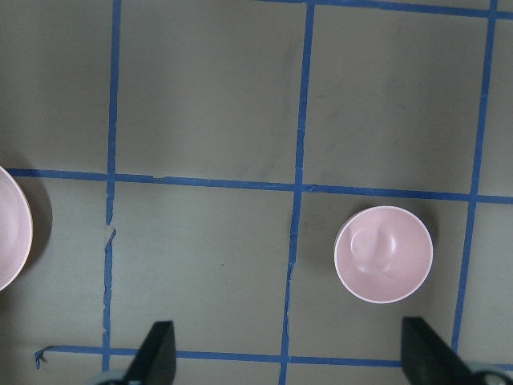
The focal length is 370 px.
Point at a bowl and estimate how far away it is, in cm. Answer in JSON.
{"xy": [383, 245], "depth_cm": 49.9}
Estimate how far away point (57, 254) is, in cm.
49.1
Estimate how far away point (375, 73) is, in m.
0.478
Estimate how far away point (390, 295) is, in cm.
46.8
